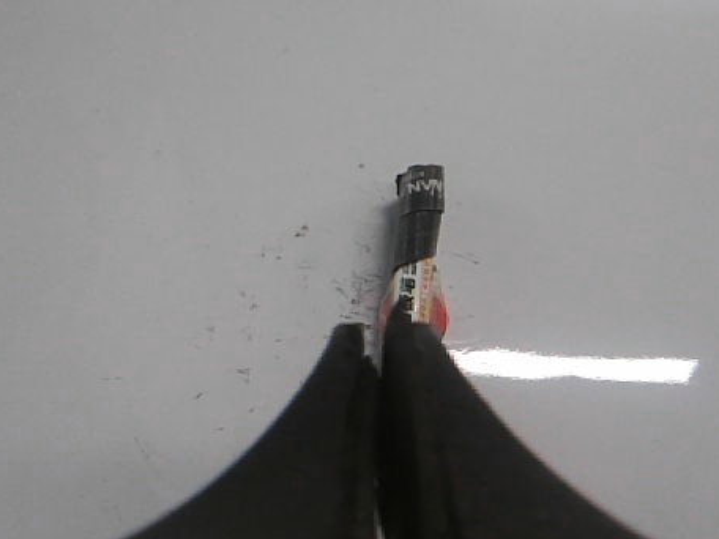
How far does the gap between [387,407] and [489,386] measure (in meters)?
0.232

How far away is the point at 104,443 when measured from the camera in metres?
0.337

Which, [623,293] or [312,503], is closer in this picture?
[312,503]

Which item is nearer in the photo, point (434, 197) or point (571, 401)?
point (434, 197)

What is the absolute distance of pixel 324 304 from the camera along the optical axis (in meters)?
0.345

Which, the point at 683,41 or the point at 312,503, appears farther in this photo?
the point at 683,41

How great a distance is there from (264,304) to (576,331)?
0.138m

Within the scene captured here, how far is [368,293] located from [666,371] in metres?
0.133

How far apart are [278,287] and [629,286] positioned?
0.156 metres

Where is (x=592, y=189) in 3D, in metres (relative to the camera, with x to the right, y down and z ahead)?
(0.107, -0.036, 0.350)

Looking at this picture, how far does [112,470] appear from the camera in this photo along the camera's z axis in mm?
335

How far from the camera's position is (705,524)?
1.062 feet

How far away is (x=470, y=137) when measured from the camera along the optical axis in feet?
1.169

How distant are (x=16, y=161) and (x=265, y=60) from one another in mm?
125

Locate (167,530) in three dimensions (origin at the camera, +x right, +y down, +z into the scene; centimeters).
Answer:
(-1.6, 2.2, 6.9)

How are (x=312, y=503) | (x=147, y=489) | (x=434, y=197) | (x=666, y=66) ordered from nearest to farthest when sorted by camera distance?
1. (x=312, y=503)
2. (x=434, y=197)
3. (x=147, y=489)
4. (x=666, y=66)

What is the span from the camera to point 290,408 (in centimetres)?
9.8

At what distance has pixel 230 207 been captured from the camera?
13.98 inches

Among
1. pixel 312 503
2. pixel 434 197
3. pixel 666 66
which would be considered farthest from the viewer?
pixel 666 66

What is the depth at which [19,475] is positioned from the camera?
0.337m

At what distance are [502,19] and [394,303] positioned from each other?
16.4 cm

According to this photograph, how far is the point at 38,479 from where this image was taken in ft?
1.101

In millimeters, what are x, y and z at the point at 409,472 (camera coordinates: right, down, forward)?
(6, 23, 92)
